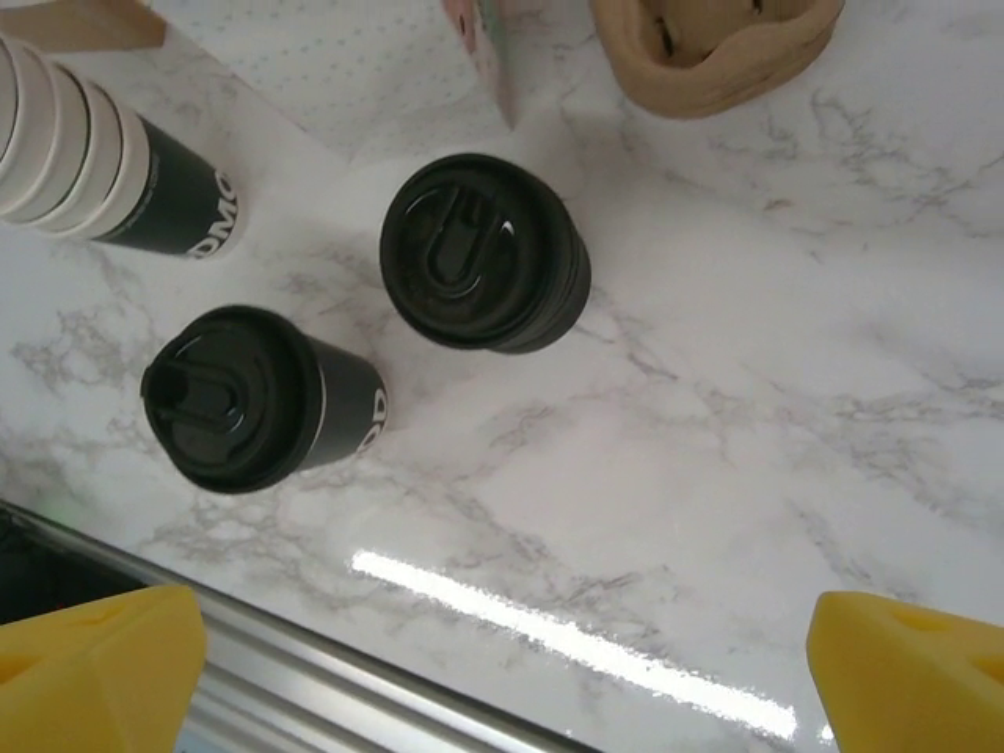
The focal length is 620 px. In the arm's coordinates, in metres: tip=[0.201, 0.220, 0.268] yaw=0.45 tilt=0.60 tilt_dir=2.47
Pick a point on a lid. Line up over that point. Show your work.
Lid: pixel (231, 388)
Where the gripper would land: (640, 495)
Offset right in the image ~ -0.168 m
Offset up in the image ~ 0.051 m
Image right, in the arm's axes = (cos(yaw), sin(yaw)) = (cos(0.45), sin(0.45)) = (0.900, 0.435)
Image up, in the arm's axes = (-sin(yaw), cos(yaw)) = (-0.435, 0.900)
Move = offset right * image right + offset up * image up = -0.168 * (0.900, 0.435) + 0.051 * (-0.435, 0.900) = (-0.173, -0.027) m
Goal = tip + move = (0.201, 0.220) + (-0.173, -0.027) = (0.028, 0.193) m
Distance to move = sqrt((-0.173)**2 + (-0.027)**2) = 0.175 m
Lined up already (within 0.02 m)? 0.175 >= 0.02, so no
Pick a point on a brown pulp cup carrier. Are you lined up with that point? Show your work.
Brown pulp cup carrier: pixel (706, 77)
Where the gripper would land: (640, 495)
Offset right in the image ~ 0.039 m
Offset up in the image ~ 0.188 m
Image right, in the arm's axes = (cos(yaw), sin(yaw)) = (cos(0.45), sin(0.45)) = (0.900, 0.435)
Image up, in the arm's axes = (-sin(yaw), cos(yaw)) = (-0.435, 0.900)
Move = offset right * image right + offset up * image up = 0.039 * (0.900, 0.435) + 0.188 * (-0.435, 0.900) = (-0.047, 0.186) m
Goal = tip + move = (0.201, 0.220) + (-0.047, 0.186) = (0.154, 0.406) m
Distance to move = sqrt((-0.047)**2 + 0.186**2) = 0.192 m
Lined up (within 0.02 m)? 0.192 >= 0.02, so no
